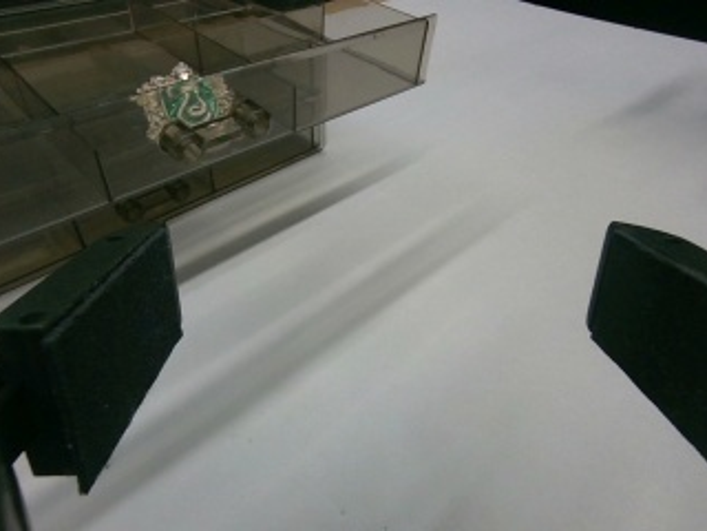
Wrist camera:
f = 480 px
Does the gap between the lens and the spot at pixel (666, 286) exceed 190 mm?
No.
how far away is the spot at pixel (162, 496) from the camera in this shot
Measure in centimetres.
Approximately 14.8 cm.
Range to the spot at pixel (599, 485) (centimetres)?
Approximately 15.6 cm.
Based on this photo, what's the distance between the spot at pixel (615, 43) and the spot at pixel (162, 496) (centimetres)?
Approximately 59.5 cm.
